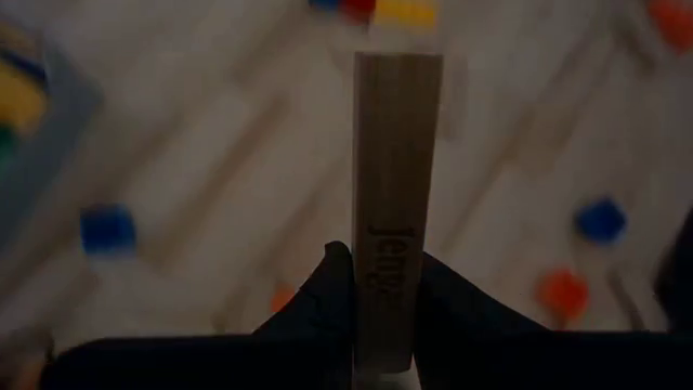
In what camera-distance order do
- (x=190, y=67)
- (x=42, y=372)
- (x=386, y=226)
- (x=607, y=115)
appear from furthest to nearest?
1. (x=607, y=115)
2. (x=190, y=67)
3. (x=42, y=372)
4. (x=386, y=226)

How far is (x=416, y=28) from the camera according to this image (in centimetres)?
36.4

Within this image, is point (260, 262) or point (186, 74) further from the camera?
point (186, 74)

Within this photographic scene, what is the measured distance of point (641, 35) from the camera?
419 millimetres

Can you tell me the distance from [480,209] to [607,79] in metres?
0.230

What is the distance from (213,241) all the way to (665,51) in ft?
1.825

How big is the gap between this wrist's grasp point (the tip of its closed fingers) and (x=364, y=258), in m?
0.037

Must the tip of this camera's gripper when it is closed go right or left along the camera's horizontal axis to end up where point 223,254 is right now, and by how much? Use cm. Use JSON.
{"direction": "left", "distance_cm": 12.2}

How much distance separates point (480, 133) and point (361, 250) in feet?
1.092

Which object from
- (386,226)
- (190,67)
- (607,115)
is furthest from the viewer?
(607,115)

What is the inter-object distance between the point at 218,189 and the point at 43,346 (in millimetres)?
185

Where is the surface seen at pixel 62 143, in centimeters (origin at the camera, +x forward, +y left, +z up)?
(30.7, 25.4, 4.8)

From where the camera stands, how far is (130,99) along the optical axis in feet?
1.077

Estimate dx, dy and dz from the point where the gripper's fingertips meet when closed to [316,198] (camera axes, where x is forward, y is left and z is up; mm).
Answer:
(223, 40, 18)

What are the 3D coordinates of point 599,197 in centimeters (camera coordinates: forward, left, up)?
(36.9, -26.7, 0.0)

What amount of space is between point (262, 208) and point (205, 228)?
0.053m

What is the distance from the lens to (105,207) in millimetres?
307

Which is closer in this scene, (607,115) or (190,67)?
(190,67)

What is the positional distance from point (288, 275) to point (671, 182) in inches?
16.78

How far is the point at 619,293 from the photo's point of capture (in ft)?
1.126

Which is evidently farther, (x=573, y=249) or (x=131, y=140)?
(x=573, y=249)

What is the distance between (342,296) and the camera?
2.71 inches

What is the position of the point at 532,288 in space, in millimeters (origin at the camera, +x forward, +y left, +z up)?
(341, -180, -89)

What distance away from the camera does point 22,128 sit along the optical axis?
262 mm

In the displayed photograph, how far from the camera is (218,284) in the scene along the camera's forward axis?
0.306 m

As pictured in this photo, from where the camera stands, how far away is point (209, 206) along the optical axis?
318mm

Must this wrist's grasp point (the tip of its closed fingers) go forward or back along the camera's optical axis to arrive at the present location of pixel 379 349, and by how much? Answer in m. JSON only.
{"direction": "back", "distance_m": 0.029}
